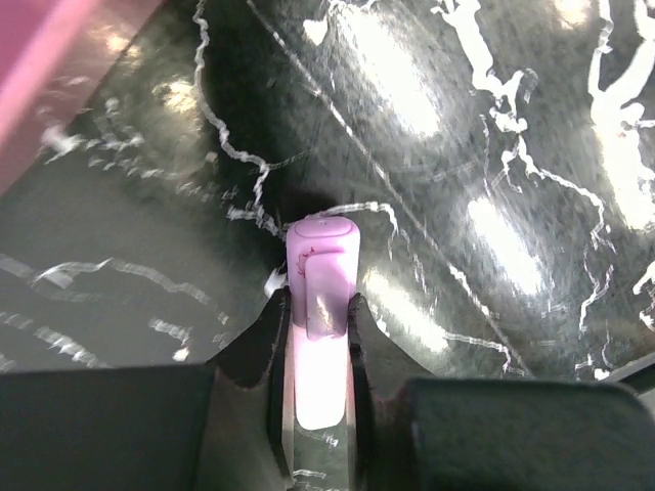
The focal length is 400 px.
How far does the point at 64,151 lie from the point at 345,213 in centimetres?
8.7

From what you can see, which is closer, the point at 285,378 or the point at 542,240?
the point at 285,378

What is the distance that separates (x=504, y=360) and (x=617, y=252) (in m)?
0.078

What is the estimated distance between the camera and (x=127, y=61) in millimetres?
102

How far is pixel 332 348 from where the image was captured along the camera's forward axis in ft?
0.495

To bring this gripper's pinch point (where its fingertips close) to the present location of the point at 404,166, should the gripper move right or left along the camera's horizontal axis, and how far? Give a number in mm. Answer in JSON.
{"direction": "right", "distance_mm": 27}

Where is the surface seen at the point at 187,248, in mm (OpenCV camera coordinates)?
(-49, 0, 139)

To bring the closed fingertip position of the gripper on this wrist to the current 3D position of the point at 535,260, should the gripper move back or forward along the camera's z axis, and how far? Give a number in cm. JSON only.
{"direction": "forward", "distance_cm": 2.0}

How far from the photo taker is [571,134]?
0.442 ft

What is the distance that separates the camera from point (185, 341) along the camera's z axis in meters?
0.167

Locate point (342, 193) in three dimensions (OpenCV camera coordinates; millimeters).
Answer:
(5, -19, 135)

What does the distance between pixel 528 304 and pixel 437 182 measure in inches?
3.51

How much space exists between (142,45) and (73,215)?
5.9 centimetres

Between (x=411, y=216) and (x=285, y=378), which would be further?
(x=411, y=216)

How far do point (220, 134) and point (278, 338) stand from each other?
0.062 meters

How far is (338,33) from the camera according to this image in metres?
0.105

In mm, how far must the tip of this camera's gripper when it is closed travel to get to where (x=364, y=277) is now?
21

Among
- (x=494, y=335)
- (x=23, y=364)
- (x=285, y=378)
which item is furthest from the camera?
(x=494, y=335)

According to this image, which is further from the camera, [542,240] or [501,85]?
[542,240]

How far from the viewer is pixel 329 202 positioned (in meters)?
0.137

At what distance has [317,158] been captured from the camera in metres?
0.126

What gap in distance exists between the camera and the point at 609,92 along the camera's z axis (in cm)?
12.7

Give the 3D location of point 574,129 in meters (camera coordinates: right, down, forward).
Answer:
(0.083, -0.041, 0.133)

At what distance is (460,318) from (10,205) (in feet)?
0.580

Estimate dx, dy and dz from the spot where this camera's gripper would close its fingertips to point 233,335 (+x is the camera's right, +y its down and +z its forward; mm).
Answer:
(-38, 17, 20)

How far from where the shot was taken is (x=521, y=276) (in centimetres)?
17.4

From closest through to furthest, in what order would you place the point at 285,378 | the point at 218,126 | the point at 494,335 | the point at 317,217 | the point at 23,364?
the point at 285,378
the point at 218,126
the point at 317,217
the point at 23,364
the point at 494,335
